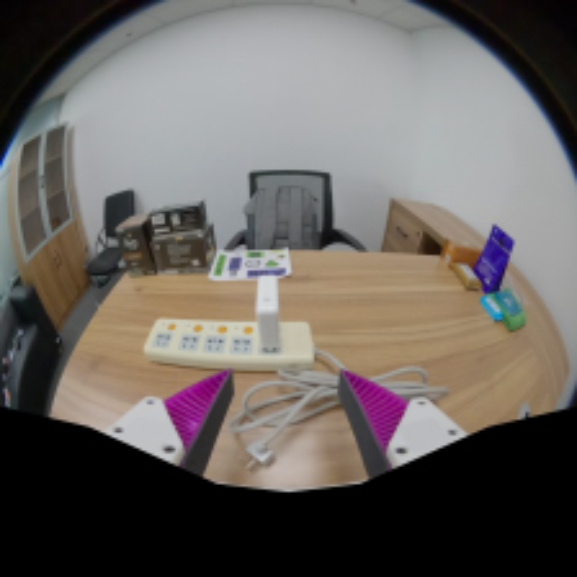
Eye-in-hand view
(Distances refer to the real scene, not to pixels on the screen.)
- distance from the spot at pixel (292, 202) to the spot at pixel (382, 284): 60.6 cm
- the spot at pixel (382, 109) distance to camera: 113.5 cm
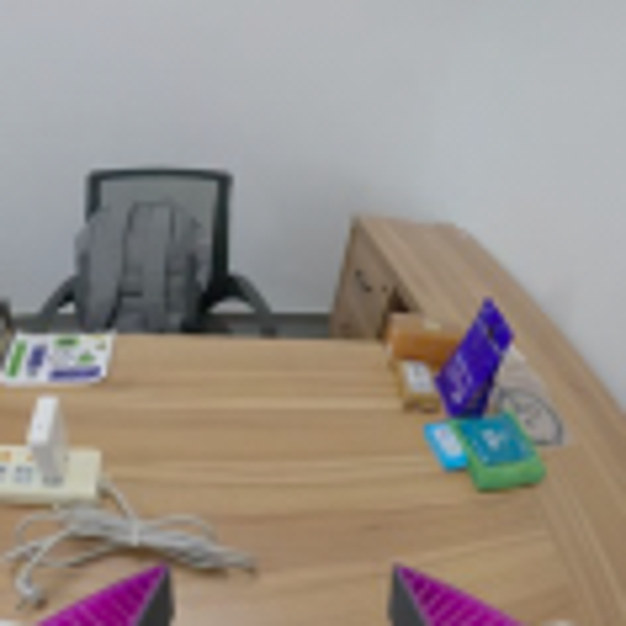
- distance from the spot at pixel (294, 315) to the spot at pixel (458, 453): 153.4 cm
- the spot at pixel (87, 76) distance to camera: 138.6 cm
